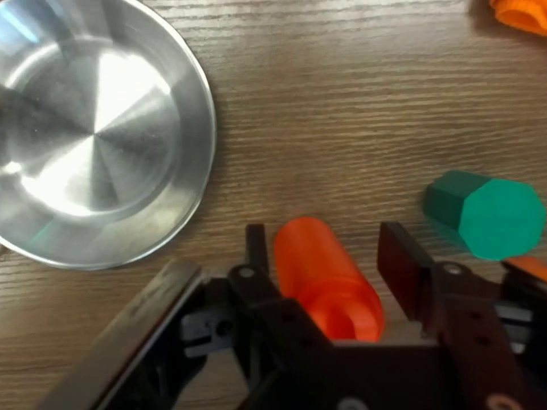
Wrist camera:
I'd like the distance from the camera to the spot at (x=89, y=77). Give it in millimeters. No need to be exact.
That's 221 mm.

What is the depth value of the spot at (x=460, y=106), in millimeters? No need to be exact.
I'd estimate 233 mm.

Could you check if the spot at (x=73, y=146) is closer to the camera than 530 mm?
Yes.

does the camera sit more than 350 mm from the spot at (x=285, y=222)
No.

Which is farther out, the spot at (x=476, y=347) or the spot at (x=298, y=40)?
I'd go with the spot at (x=298, y=40).

how far away is the spot at (x=166, y=255) from the camera in this shot
Give it in millimeters. No need to be exact.
244 mm or so.

